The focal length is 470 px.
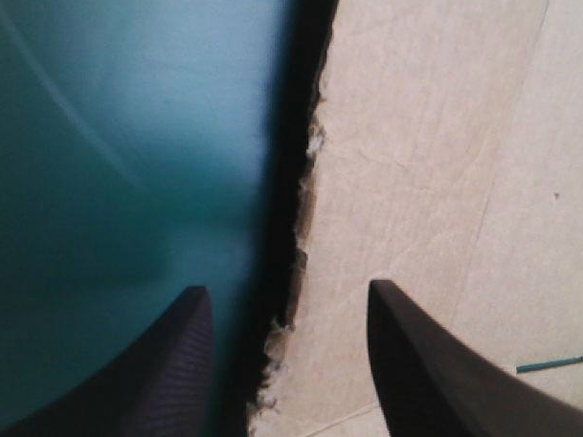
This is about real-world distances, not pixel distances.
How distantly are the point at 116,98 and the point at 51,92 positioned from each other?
0.016m

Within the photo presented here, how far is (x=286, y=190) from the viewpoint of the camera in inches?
6.09

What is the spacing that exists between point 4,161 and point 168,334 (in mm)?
64

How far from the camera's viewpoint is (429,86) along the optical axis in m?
0.165

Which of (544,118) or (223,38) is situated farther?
(544,118)

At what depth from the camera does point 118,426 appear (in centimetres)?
6.4

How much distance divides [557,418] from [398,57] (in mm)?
120

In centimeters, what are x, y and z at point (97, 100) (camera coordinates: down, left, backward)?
(-3.1, 5.1, -12.3)

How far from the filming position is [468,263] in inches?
8.26

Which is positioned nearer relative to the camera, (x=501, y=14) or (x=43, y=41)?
(x=43, y=41)

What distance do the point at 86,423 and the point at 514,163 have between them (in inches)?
7.56

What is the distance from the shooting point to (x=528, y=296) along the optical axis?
0.779 ft

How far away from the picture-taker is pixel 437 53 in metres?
0.162

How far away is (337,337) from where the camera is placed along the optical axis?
0.173 meters

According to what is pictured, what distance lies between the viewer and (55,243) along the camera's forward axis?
5.04 inches

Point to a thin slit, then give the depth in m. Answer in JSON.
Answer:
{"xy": [551, 364], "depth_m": 0.266}

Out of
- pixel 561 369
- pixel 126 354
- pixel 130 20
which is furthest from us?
pixel 561 369

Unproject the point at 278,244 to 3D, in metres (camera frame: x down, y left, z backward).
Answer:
(0.009, 0.005, -0.160)
